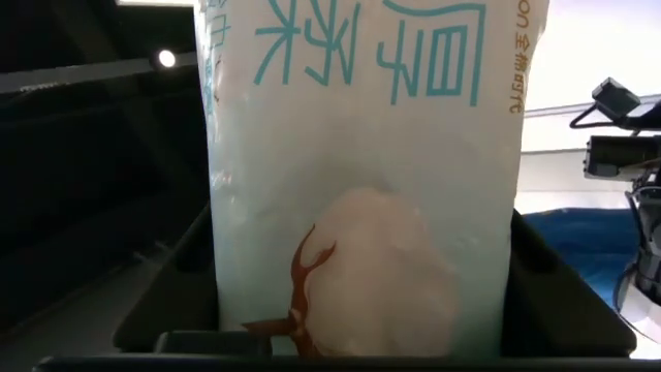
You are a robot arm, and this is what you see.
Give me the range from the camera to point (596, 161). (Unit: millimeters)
Roughly 486 mm.
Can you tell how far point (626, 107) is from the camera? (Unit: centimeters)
46.4 cm from the camera.
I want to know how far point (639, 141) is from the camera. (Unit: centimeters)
About 47.0 cm from the camera.
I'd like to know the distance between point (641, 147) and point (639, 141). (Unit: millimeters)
I get 9 mm.
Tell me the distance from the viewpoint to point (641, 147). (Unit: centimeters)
46.9 cm, roughly.
